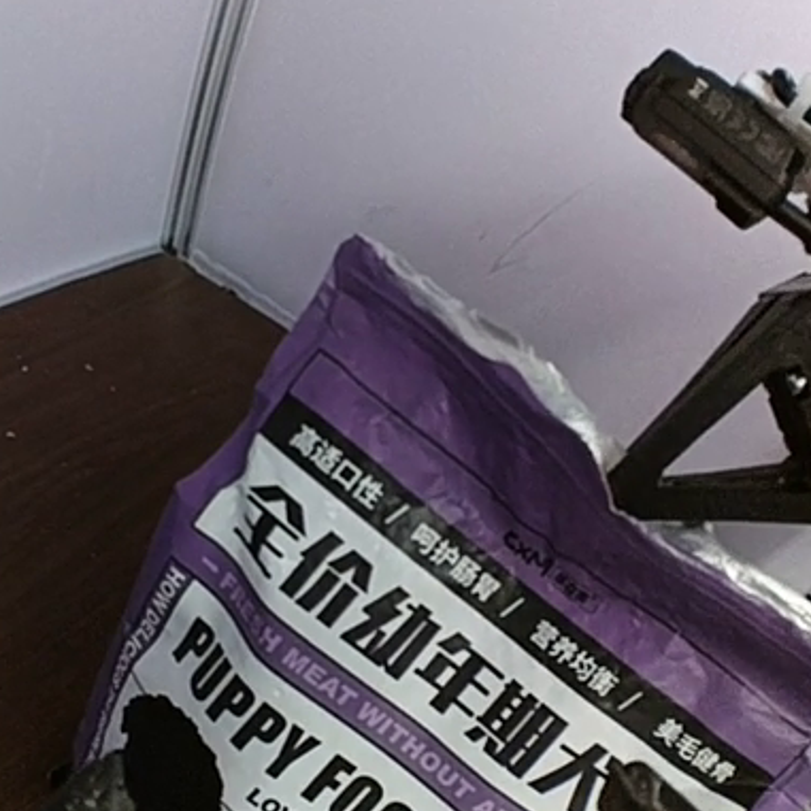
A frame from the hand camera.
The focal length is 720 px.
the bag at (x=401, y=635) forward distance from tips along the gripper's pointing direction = 11.6 cm
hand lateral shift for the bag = 1.1 cm to the right
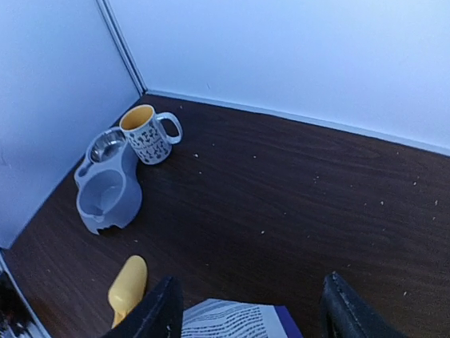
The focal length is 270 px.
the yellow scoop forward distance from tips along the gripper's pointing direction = 19.2 cm
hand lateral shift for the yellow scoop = 20.3 cm to the left
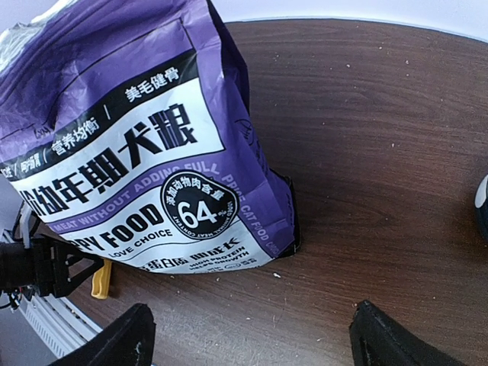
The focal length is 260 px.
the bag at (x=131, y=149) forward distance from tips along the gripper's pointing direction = 8.0 cm
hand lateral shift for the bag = 7.3 cm to the left
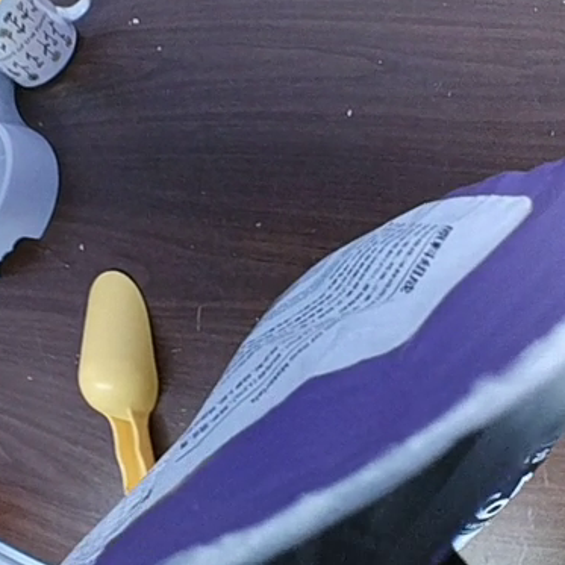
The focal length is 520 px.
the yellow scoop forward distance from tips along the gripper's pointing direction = 22.9 cm
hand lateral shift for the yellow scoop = 11.6 cm to the left
